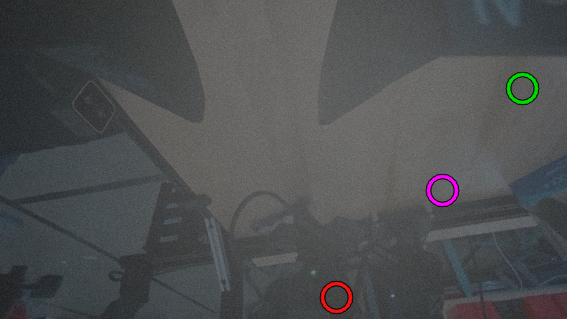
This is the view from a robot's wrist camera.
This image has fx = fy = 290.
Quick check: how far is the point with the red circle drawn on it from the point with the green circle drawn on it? 14.2 in.
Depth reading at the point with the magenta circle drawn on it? 21.3 in.
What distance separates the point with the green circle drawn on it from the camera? 14.1 in.
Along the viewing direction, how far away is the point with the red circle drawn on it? 15.2 in.
